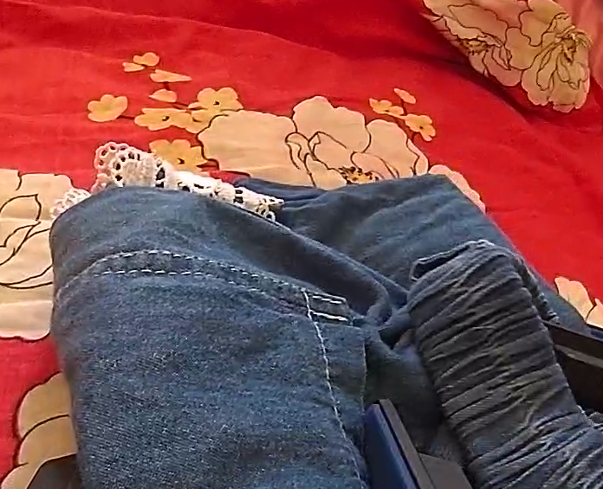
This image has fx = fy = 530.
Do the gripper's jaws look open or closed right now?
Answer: They look open
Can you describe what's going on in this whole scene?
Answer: A blue denim garment with pale stitching lies bunched up on red fabric printed with cream and yellow flowers. Some white lacy trim peeks out from behind the denim, and part of the denim on the right is tightly gathered. Dark gripper parts show along the bottom and right edges.
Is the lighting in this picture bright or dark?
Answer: Bright
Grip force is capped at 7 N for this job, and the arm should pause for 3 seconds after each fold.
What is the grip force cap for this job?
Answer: The grip force is capped at 7 N.
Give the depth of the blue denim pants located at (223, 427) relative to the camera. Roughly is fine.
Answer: 10 cm.
